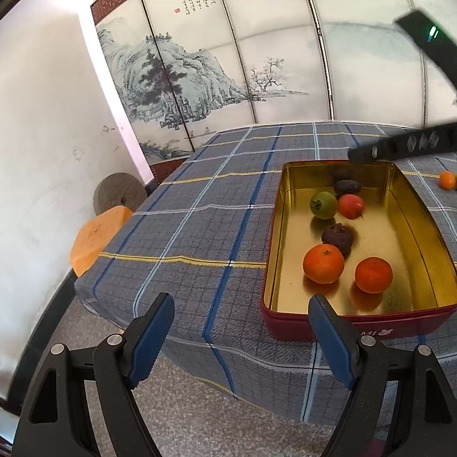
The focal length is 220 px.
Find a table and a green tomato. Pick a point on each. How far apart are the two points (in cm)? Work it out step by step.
Table: at (204, 218), depth: about 32.0 cm
Green tomato: at (323, 205), depth: about 24.2 cm
Gap across the image: about 15.4 cm
Depth gap = 32.0 - 24.2 = 7.8 cm
Total distance = sqrt(gap across the image^2 + depth gap^2) = sqrt(15.4^2 + 7.8^2) = 17.3 cm
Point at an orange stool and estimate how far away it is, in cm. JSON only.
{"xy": [98, 235], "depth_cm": 70.0}
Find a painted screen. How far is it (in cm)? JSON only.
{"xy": [239, 70], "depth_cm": 93.9}
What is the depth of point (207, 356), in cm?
20.3
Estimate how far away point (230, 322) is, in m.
0.192
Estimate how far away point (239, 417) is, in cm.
55.4
